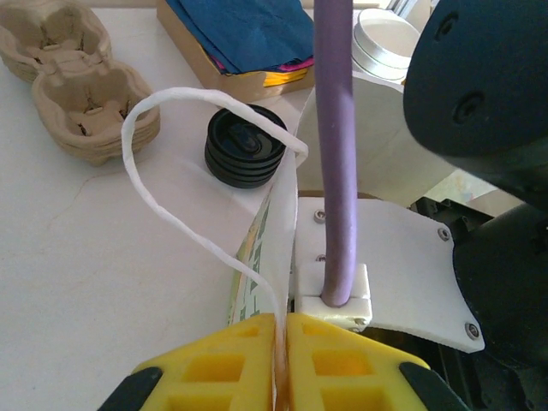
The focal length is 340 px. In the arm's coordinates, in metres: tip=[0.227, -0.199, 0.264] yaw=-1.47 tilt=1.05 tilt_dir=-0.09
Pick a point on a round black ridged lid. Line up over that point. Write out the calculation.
Round black ridged lid: at (244, 156)
Going straight down, the gripper lands at: (192, 390)
Offset right in the picture ≈ 0.023 m
Offset up in the picture ≈ 0.227 m
Picture right, in the arm's axes = (cos(yaw), sin(yaw)) = (cos(-1.47), sin(-1.47)) = (0.101, -0.995)
Picture up, in the arm's axes = (-sin(yaw), cos(yaw)) = (0.995, 0.101)
Move = offset right × picture right + offset up × picture up = 0.023 × (0.101, -0.995) + 0.227 × (0.995, 0.101) = (0.228, 0.000) m
Goal = tip + move = (0.227, -0.199) + (0.228, 0.000) = (0.455, -0.199) m
Length of the move = √(0.228² + 0.000²) = 0.228 m
Already lined up (within 0.02 m)? 0.228 ≥ 0.02, so no
